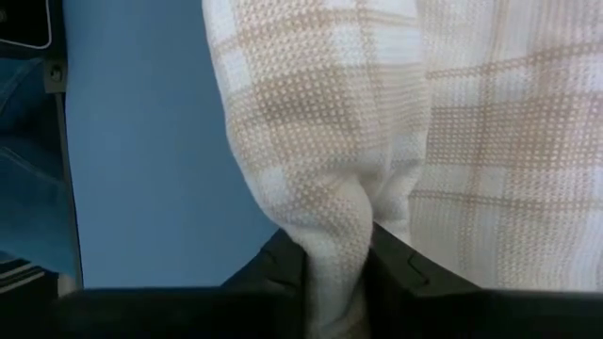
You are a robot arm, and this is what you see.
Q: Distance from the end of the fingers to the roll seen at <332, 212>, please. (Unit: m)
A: 0.04m.
